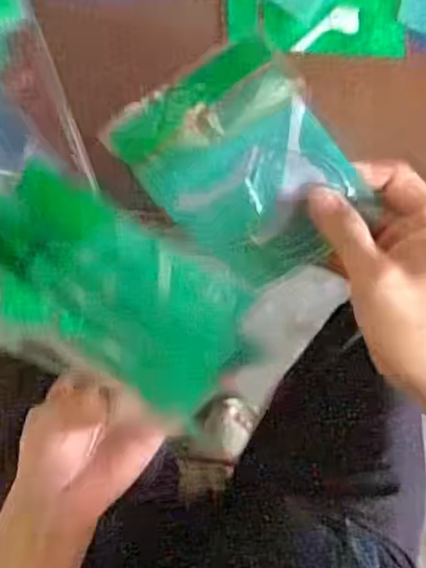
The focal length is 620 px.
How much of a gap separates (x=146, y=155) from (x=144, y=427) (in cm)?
16.3

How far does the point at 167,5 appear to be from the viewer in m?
0.448

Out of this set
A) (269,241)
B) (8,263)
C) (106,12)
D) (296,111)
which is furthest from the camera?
(106,12)

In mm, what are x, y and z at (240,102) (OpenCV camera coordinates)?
(15, -97, 336)

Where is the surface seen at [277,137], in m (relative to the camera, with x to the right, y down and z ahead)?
(0.035, -0.078, 0.332)

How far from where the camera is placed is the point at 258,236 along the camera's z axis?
1.175ft

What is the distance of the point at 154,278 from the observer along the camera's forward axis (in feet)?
1.002

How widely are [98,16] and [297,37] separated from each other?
0.140 meters

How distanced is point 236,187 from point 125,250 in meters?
0.081

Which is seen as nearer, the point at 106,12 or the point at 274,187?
the point at 274,187

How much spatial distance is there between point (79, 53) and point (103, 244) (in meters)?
0.193

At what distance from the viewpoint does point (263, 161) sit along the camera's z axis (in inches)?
13.38

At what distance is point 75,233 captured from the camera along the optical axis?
0.295 m

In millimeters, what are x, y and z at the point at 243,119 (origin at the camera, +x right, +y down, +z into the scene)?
(17, -88, 336)

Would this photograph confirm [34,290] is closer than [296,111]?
Yes

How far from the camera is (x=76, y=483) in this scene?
38.1cm

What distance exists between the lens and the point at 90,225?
0.297 meters

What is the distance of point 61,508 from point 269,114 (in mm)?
267

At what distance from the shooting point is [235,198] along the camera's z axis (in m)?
0.349

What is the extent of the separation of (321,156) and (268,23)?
16.6 cm

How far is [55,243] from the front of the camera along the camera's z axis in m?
0.292

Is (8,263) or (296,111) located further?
(296,111)

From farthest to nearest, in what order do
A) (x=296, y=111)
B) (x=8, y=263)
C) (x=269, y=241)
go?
(x=269, y=241), (x=296, y=111), (x=8, y=263)
